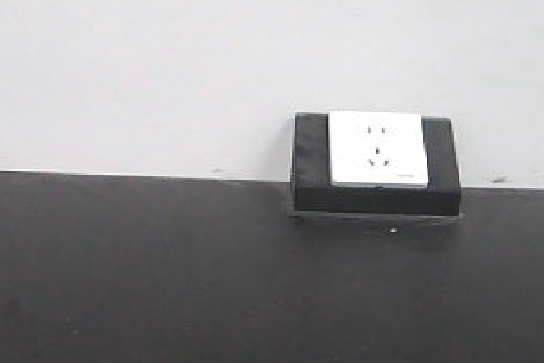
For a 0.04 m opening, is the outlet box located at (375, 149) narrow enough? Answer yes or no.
No.
